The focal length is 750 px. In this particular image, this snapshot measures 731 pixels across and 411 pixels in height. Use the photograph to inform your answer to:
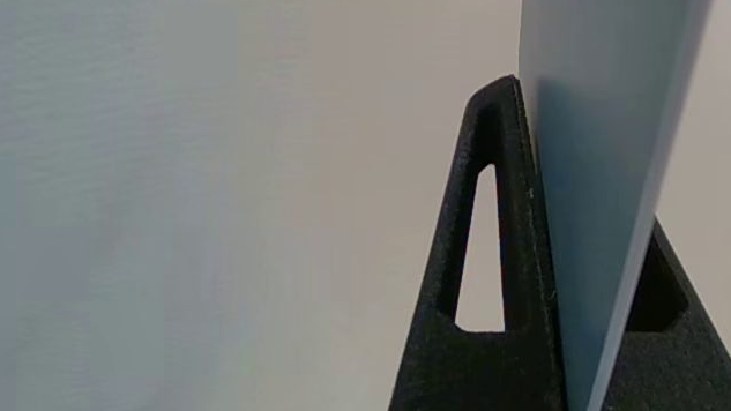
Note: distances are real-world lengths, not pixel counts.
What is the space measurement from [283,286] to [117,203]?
68 mm

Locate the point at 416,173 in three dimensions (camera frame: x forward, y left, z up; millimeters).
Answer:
(262, -17, 11)

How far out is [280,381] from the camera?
267 millimetres

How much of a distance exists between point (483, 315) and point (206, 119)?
17.6 cm

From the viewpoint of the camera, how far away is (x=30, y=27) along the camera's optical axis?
0.160m

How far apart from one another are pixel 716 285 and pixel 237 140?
462mm

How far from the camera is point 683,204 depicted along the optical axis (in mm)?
434

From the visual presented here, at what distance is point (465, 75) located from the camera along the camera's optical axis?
254 mm

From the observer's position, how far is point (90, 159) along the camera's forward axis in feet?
0.601

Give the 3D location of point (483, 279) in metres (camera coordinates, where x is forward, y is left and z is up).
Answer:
(0.320, -0.049, -0.031)

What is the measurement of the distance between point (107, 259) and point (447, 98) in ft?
0.383

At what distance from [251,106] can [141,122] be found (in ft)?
0.097

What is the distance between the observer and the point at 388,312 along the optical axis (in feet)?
0.947

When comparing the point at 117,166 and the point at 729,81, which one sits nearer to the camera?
the point at 117,166

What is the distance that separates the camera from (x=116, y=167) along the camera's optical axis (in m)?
0.189

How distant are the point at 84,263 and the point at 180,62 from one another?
0.180 feet

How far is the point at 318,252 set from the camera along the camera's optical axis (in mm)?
248

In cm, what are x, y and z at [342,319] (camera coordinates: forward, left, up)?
(27.2, 0.8, -3.9)

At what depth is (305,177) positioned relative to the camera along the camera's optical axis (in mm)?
229

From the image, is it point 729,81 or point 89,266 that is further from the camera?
point 729,81
